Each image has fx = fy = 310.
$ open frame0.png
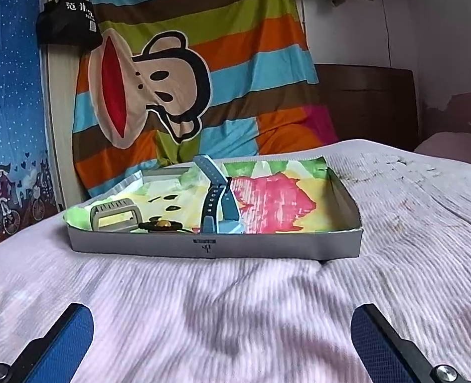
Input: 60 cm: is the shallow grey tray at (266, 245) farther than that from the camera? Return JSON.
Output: {"answer": false}
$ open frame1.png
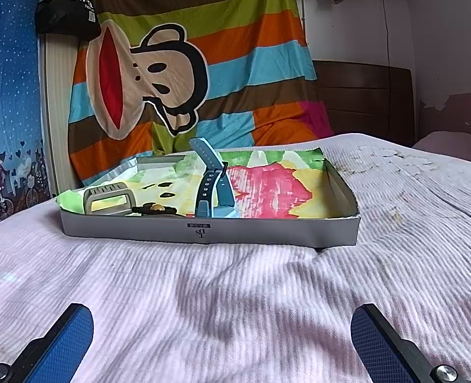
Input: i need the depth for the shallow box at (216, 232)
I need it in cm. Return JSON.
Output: {"answer_cm": 30.3}
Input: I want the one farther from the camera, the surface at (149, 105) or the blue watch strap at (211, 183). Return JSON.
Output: {"answer": "surface at (149, 105)"}
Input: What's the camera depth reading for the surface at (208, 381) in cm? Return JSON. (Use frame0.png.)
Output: {"answer_cm": 16.9}
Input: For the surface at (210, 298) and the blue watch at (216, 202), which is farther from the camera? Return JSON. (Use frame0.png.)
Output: {"answer": "blue watch at (216, 202)"}
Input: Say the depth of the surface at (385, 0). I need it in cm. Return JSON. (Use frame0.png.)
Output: {"answer_cm": 148.8}
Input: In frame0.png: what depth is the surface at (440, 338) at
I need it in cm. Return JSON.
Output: {"answer_cm": 15.7}
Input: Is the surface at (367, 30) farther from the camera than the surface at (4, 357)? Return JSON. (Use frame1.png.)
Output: {"answer": true}
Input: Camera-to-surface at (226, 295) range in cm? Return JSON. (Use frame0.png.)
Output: {"answer_cm": 24.6}
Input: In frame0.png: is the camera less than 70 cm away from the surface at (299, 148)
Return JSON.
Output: {"answer": false}
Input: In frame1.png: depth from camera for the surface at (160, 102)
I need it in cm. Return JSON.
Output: {"answer_cm": 145.8}
